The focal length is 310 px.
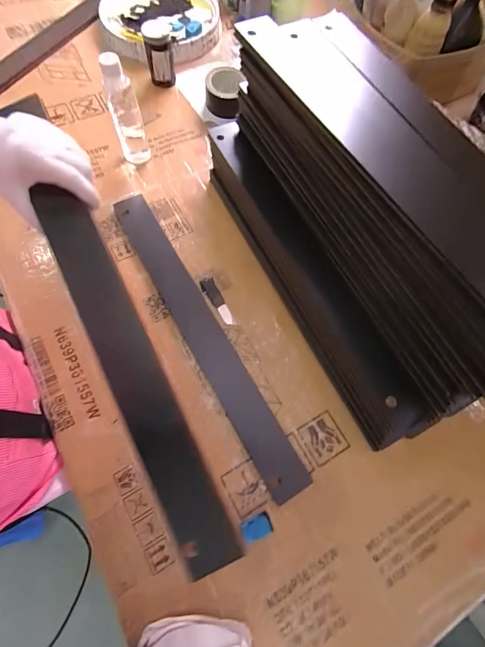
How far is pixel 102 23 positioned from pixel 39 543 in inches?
63.30

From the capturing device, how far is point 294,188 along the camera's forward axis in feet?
1.761

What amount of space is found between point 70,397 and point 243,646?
0.389 m

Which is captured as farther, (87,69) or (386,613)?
(87,69)

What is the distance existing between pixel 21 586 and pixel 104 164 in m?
1.302

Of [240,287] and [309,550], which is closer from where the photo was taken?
[309,550]

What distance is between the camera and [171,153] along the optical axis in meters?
0.684

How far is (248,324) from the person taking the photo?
21.93 inches

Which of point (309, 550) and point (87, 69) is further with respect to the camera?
point (87, 69)

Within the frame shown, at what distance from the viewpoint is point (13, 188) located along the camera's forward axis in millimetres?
361

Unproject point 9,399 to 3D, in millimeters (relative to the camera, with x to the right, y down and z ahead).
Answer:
(-278, 91, 373)

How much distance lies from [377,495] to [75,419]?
0.465m

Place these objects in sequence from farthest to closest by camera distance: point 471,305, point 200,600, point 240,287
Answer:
point 240,287, point 200,600, point 471,305

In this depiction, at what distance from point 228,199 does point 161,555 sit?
0.606 metres

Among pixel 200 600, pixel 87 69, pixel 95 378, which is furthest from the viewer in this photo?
pixel 87 69

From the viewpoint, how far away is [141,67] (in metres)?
0.759

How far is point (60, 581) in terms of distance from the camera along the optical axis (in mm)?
1004

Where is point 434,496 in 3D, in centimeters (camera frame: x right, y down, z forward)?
(28.2, 25.5, 45.9)

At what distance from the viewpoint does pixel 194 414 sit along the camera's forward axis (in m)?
0.486

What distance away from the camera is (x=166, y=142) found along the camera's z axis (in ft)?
2.265

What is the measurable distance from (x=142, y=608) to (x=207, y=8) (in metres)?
1.220

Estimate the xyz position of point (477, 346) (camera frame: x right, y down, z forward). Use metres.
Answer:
(0.255, 0.025, 0.340)

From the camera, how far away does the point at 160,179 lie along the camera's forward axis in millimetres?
659
